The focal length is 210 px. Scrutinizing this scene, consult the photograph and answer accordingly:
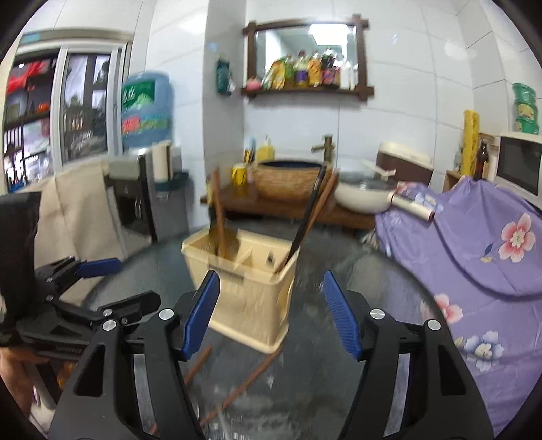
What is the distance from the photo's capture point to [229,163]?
1172 mm

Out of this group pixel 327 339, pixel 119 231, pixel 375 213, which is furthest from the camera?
pixel 119 231

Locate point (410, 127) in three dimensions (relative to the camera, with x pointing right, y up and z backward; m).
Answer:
(0.777, 0.506, -0.880)

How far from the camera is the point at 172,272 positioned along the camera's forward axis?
44.2 centimetres

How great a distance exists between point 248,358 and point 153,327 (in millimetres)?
253

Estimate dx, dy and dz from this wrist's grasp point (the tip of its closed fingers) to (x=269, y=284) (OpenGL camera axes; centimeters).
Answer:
(-0.2, -3.1, -7.5)

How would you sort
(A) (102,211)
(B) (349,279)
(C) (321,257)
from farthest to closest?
(A) (102,211), (C) (321,257), (B) (349,279)

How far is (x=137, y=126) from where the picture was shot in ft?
2.482

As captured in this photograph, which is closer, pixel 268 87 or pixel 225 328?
pixel 225 328

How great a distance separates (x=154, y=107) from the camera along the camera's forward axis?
0.775m

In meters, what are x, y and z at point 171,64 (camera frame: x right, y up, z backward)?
(-0.541, 0.844, -0.811)

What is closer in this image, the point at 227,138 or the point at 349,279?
the point at 349,279

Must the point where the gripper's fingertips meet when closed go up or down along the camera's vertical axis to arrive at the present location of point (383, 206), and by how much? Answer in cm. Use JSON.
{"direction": "up", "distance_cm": 8.1}

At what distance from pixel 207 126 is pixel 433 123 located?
1238 mm

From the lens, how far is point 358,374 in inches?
8.55

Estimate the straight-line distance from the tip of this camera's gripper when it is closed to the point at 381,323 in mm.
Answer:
76

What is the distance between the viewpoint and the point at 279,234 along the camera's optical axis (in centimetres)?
62.9

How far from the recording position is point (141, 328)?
0.068 meters

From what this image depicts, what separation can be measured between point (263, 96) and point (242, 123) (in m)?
0.222

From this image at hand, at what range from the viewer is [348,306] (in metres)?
0.085

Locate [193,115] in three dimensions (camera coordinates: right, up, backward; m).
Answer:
(-0.376, 0.508, -0.887)

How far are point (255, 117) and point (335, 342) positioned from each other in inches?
48.98

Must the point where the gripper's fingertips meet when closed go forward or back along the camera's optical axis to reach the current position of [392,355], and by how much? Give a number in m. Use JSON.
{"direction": "back", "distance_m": 0.078}

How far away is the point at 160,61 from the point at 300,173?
1060mm

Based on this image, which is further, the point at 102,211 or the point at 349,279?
the point at 102,211

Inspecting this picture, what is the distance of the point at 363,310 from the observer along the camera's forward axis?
0.081 m

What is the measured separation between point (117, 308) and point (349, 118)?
121.6 centimetres
